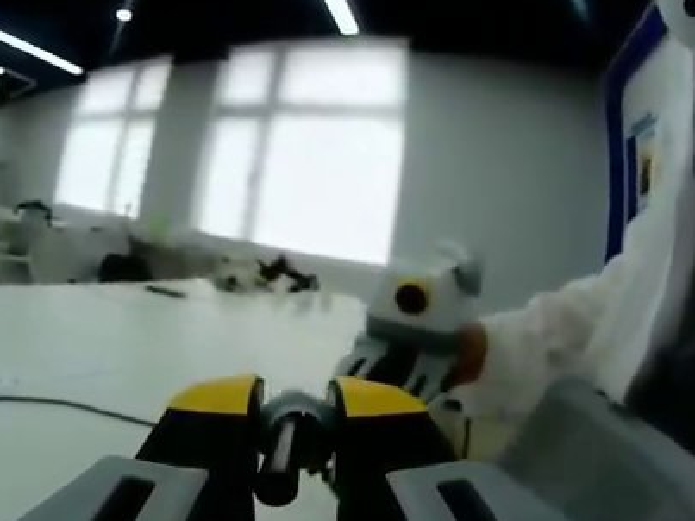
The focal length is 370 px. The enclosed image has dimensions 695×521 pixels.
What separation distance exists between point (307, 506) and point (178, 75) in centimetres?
352.1

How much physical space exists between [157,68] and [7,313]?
10.628 ft

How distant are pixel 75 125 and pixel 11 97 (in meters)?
2.359

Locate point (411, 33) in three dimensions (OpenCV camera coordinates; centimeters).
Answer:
(55.6, -171.8, 240.3)

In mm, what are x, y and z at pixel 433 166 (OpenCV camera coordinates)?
(614, -637, 2440)

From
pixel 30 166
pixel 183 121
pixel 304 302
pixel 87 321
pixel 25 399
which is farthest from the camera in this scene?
pixel 30 166

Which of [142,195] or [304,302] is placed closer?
[304,302]

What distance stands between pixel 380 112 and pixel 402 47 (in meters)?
0.584

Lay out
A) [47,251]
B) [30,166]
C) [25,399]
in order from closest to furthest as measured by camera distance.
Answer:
[25,399], [47,251], [30,166]

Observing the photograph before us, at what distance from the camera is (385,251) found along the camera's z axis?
2.534 metres

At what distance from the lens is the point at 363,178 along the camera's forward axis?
2.544 m

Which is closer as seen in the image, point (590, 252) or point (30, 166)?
point (590, 252)

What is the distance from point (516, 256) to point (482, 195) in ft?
1.582

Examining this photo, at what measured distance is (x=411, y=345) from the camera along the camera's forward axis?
0.905 feet

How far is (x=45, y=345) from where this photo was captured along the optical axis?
533 mm

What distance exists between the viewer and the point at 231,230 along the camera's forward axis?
9.011 feet

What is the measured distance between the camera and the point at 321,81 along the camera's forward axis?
2.573 meters

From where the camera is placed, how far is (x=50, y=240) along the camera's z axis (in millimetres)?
2113

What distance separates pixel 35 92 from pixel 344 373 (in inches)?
227.43

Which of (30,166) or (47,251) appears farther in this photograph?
(30,166)

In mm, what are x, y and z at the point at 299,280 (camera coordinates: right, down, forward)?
(-259, 108, 1961)

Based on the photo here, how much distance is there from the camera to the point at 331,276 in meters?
2.612

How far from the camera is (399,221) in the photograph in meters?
2.504
